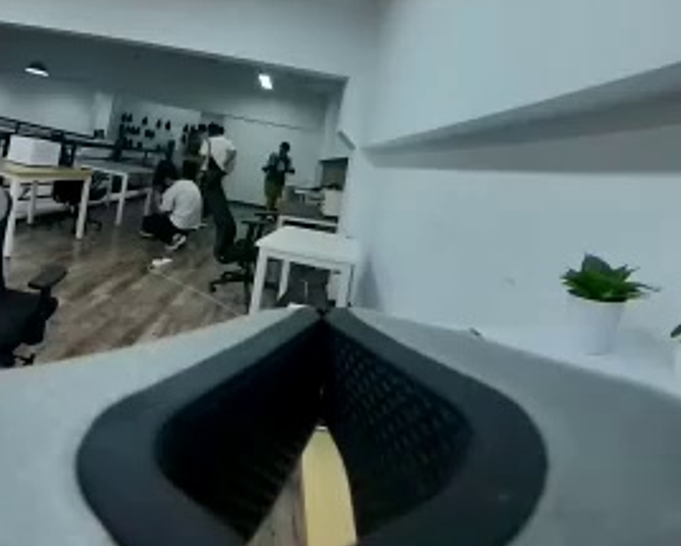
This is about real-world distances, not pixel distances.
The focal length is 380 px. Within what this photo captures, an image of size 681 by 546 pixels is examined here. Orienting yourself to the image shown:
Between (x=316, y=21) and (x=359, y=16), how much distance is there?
0.401m

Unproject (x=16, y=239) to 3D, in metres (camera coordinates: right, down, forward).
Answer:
(-3.013, -0.079, 3.072)

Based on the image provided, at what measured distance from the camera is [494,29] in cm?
96.1

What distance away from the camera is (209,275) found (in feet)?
11.945

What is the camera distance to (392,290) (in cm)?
235.2

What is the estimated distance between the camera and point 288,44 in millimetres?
2837

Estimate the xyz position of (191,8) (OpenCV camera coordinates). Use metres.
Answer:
(-1.308, -2.158, 2.613)

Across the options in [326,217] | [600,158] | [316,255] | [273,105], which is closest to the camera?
[600,158]

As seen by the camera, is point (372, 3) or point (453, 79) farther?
point (372, 3)

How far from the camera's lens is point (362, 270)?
319.2cm

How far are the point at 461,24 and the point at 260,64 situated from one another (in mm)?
2218

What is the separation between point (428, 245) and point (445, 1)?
1.136m

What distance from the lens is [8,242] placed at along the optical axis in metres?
2.684

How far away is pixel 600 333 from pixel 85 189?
4.265m

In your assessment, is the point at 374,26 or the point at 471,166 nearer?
the point at 471,166

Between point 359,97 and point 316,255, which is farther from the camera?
point 359,97

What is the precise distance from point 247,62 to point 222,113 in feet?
5.060

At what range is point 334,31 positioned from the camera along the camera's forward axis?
2860 mm

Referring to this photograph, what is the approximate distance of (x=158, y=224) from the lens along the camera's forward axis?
13.377 ft

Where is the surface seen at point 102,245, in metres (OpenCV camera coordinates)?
(-2.417, -0.152, 3.675)

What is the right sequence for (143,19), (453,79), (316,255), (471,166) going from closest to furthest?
(453,79) → (471,166) → (316,255) → (143,19)

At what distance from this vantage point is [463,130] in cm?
139.3

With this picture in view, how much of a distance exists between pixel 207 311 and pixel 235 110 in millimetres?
2679
